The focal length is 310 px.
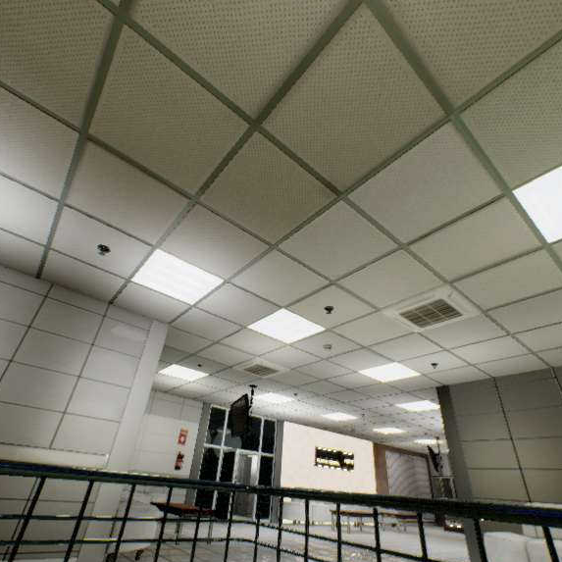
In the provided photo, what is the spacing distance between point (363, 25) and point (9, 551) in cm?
583

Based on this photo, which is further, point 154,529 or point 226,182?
point 154,529

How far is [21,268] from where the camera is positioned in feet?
14.1

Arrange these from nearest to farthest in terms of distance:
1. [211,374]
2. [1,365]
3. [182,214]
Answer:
[182,214], [1,365], [211,374]

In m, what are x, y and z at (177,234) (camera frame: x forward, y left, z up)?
(3.52, 1.17, 0.51)

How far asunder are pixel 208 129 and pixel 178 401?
9.57 metres

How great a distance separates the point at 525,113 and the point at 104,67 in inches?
115

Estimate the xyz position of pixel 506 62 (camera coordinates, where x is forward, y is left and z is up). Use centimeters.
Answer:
(200, -139, 134)

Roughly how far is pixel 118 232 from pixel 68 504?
3417 mm

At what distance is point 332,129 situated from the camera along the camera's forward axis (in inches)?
95.3

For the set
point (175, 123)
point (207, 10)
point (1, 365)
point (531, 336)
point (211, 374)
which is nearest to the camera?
point (207, 10)

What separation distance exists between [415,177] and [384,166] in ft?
0.95

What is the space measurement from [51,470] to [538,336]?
626 centimetres

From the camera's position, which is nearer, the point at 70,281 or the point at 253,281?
the point at 253,281

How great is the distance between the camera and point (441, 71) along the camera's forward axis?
206 centimetres

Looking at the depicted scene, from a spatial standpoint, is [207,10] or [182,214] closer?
[207,10]

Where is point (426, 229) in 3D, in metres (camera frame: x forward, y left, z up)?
(3.22, -1.47, 0.51)

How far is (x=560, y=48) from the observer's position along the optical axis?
6.34ft

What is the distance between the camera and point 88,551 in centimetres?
369

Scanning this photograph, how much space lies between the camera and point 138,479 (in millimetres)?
1934

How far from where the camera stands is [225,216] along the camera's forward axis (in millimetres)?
3257

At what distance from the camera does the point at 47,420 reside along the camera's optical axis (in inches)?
156

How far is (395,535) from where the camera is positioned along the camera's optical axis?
10.0 m
